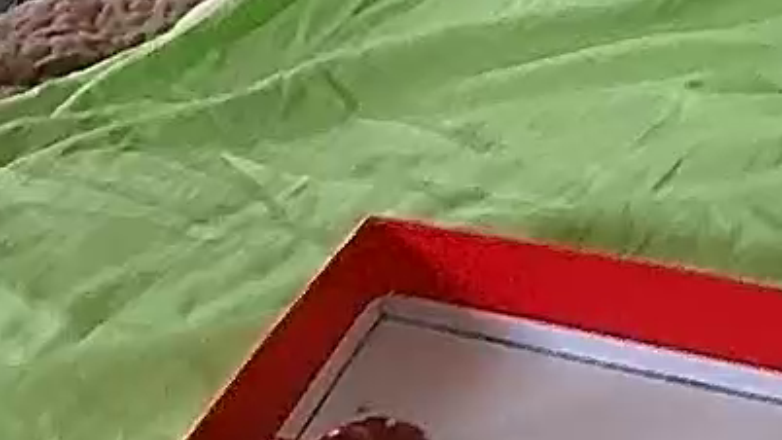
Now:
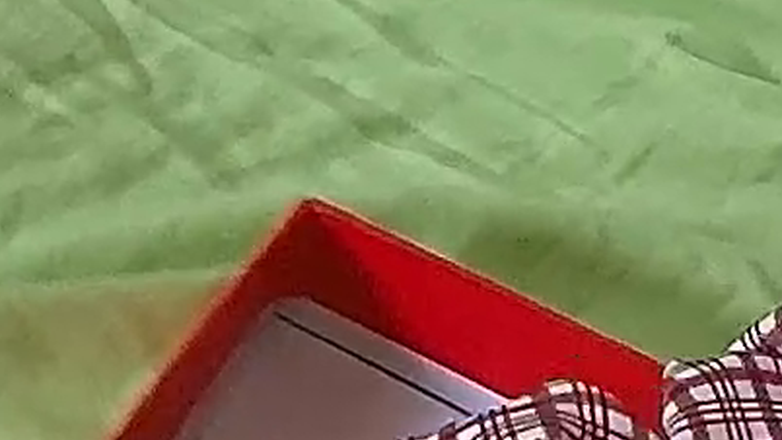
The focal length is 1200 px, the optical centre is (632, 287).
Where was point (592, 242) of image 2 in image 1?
[626, 226]
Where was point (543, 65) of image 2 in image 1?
[589, 129]
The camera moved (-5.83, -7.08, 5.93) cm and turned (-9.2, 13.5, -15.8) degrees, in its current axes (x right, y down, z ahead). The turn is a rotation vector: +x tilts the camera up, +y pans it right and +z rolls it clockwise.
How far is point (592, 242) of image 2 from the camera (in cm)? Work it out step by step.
In image 1: (626, 226)
Lens distortion: small
Corrected for the turn = (626, 226) rotated by (9.2, -13.5, 15.8) degrees = (383, -13)
Parallax in y = -13 − 242 = -255 px
Pixels from centre = -13 − 287 = -300 px
Depth = (focal length × move down − pixels from centre × move ahead) ÷ parallax = (1200 × (-7.08) − (-300) × 5.93) ÷ (-255) = (-8496 − (-1779)) ÷ (-255) = -6717 ÷ (-255) = 26.3 cm
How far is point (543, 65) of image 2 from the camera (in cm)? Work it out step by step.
In image 1: (589, 129)
Lens distortion: small
Corrected for the turn = (589, 129) rotated by (9.2, -13.5, 15.8) degrees = (371, -127)
Parallax in y = -127 − 65 = -192 px
Pixels from centre = -127 − 287 = -414 px
Depth = (focal length × move down − pixels from centre × move ahead) ÷ parallax = (1200 × (-7.08) − (-414) × 5.93) ÷ (-192) = (-8496 − (-2455.02)) ÷ (-192) = -6040.98 ÷ (-192) = 31.5 cm
